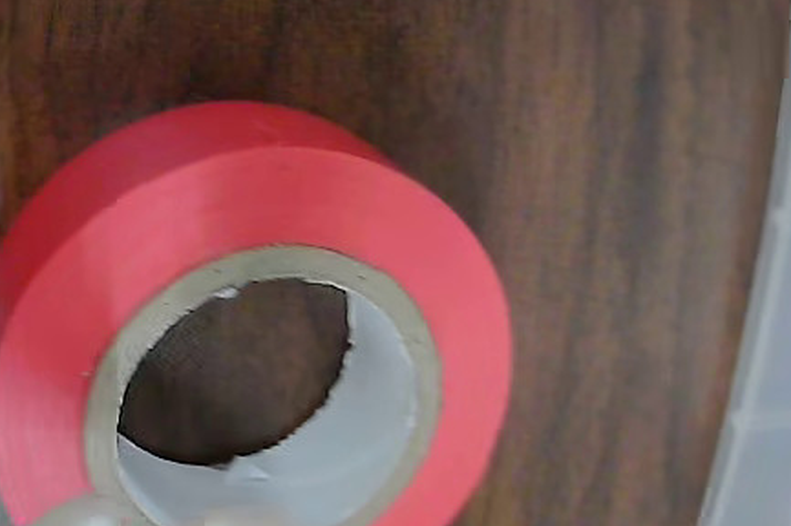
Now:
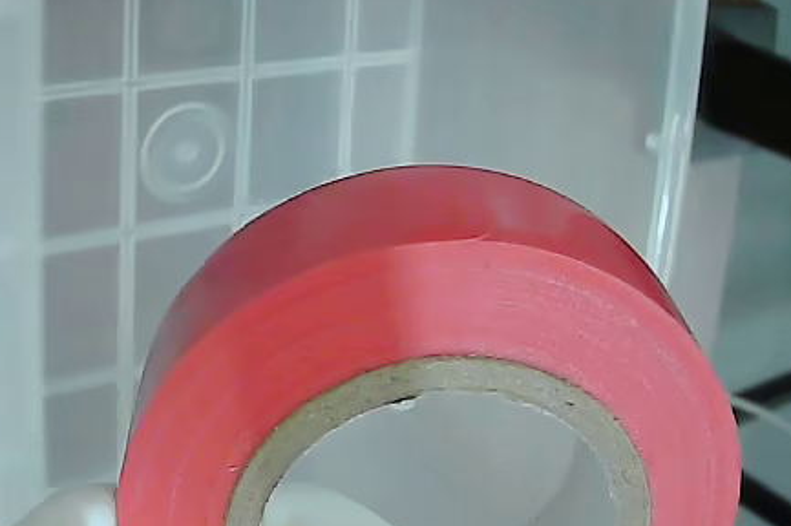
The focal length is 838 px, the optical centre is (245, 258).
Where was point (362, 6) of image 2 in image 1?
out of view
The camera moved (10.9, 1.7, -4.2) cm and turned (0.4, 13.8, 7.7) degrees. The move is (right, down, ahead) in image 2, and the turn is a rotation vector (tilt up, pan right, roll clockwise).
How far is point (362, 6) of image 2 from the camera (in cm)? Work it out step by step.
In image 1: out of view, so can't triangulate
Depth by eye ≈ 22.9 cm
